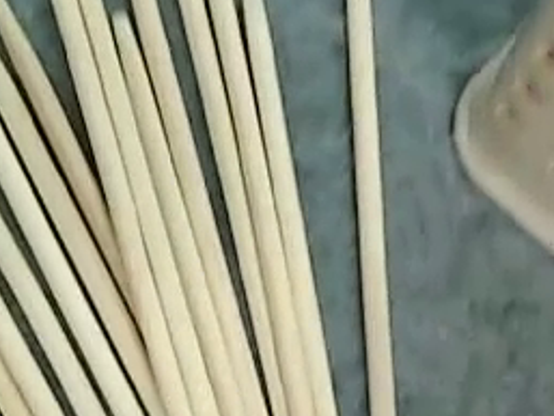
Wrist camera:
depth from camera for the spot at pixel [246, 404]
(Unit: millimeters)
211 mm.
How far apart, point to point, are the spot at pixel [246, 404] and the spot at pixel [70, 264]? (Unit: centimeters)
The distance is about 5.1 cm.
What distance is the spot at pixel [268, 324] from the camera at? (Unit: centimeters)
Its depth is about 21.5 cm.
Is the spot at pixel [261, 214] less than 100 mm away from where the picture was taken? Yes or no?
no
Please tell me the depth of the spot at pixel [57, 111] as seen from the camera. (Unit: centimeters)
The camera is 22.3 cm from the spot at pixel [57, 111].
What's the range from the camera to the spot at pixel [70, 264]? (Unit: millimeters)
219 mm.
